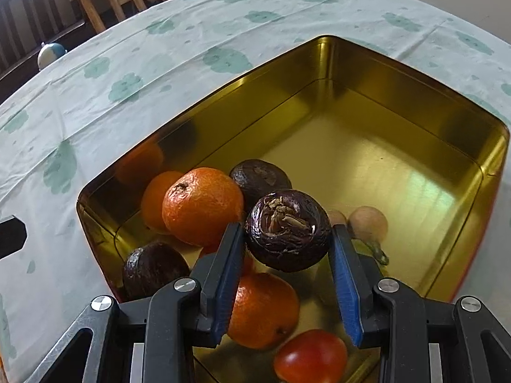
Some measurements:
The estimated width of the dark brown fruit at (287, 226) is 3.5 centimetres.
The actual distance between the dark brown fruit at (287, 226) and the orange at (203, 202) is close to 4.1 centimetres.
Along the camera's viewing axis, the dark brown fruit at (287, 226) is 10.9 centimetres out.
